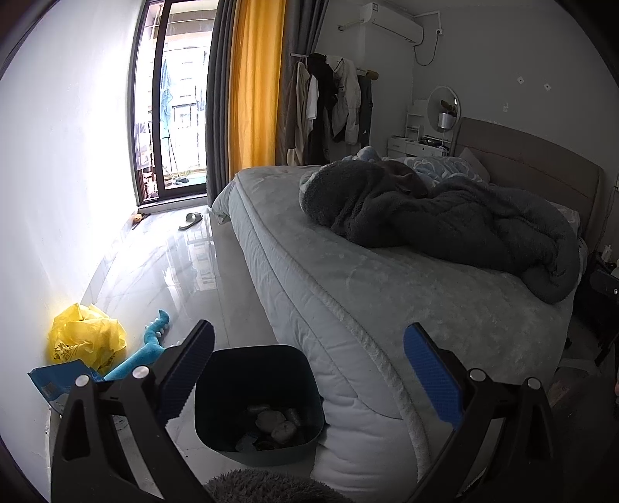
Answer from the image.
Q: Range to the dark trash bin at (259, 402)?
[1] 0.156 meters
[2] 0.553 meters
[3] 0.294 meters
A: 2
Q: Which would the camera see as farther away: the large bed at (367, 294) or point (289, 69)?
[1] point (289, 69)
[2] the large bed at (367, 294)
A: 1
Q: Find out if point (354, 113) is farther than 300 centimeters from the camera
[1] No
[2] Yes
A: 1
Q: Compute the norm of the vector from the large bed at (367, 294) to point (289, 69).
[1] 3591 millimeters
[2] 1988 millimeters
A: 2
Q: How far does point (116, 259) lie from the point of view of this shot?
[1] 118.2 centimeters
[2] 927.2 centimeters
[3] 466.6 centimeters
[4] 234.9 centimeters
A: 1
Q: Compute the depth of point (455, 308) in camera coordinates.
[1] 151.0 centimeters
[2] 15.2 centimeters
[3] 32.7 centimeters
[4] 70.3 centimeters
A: 3
